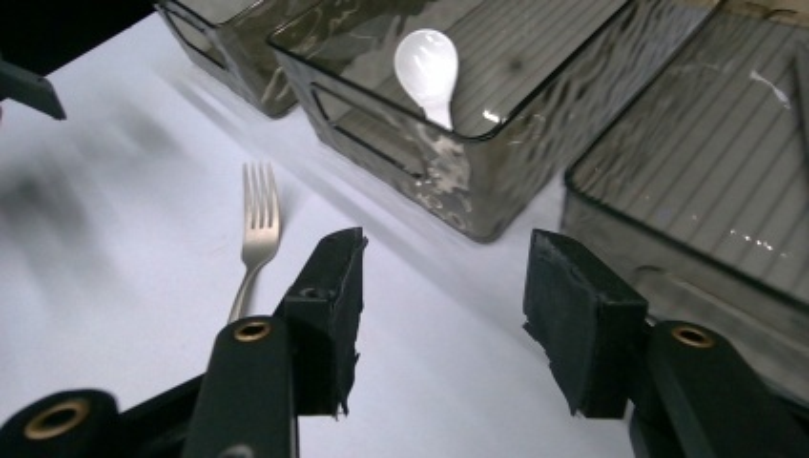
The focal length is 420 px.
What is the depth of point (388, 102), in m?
0.176
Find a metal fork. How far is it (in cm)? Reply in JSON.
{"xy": [262, 218], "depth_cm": 25.9}
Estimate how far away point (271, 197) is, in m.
0.267
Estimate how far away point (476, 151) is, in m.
0.158
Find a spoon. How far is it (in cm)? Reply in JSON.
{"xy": [426, 60], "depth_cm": 28.1}
